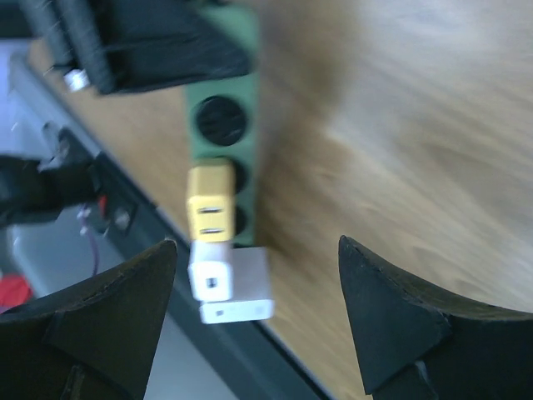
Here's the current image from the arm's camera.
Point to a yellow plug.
[210, 204]
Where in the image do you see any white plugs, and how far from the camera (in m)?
[231, 282], 0.240m
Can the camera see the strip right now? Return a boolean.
True
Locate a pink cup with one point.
I don't see a pink cup.
